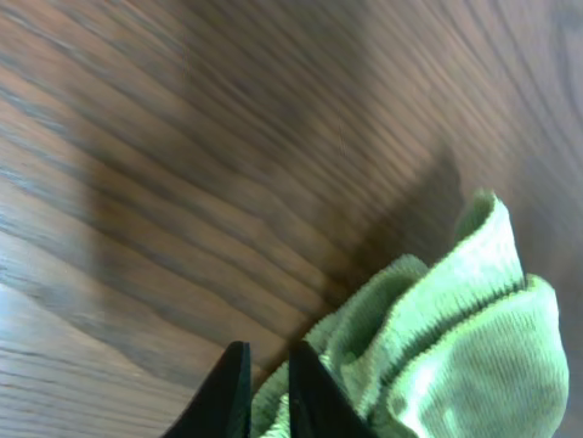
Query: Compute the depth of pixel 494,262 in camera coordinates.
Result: 15.8 centimetres.
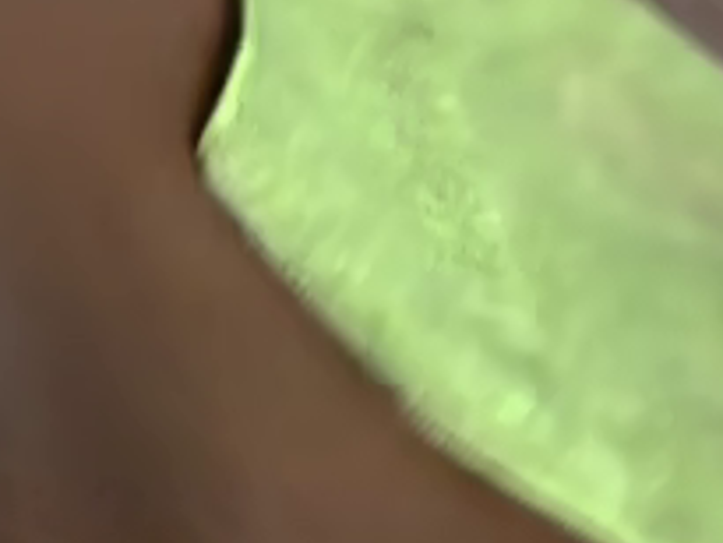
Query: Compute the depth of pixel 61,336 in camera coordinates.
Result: 22.8 centimetres.
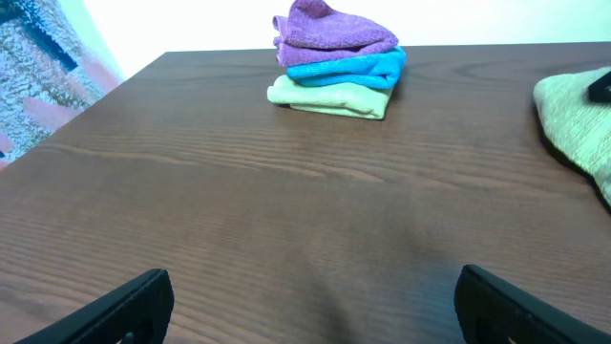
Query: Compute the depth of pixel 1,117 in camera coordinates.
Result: 60.0 centimetres.
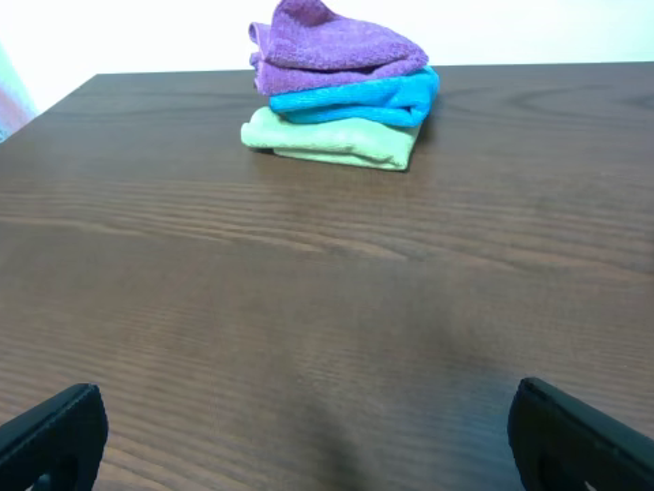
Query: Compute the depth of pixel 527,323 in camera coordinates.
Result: 27.4 centimetres.
